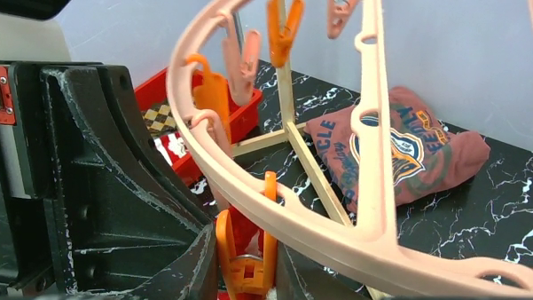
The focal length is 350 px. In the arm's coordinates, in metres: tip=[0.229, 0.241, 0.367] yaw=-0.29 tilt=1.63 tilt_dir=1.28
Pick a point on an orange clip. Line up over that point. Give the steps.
Orange clip: at (245, 262)
Going straight down, the gripper lands at: (248, 239)
Offset right in the image ≈ 0.000 m
Offset up in the image ≈ -0.015 m
Image right, in the arm's axes = (cos(yaw), sin(yaw)) = (cos(-0.29), sin(-0.29)) = (0.958, -0.286)
Image up, in the arm's axes = (-sin(yaw), cos(yaw)) = (0.286, 0.958)
Move = offset right · image right + offset up · image up = 0.000 · (0.958, -0.286) + (-0.015) · (0.286, 0.958) = (-0.004, -0.014) m
New position = tip + move = (0.229, 0.241) + (-0.004, -0.014) = (0.225, 0.227) m
Distance to move = √((-0.004)² + (-0.014)²) = 0.015 m
Lined up to begin with (within 0.02 m)? 0.015 < 0.02, so yes
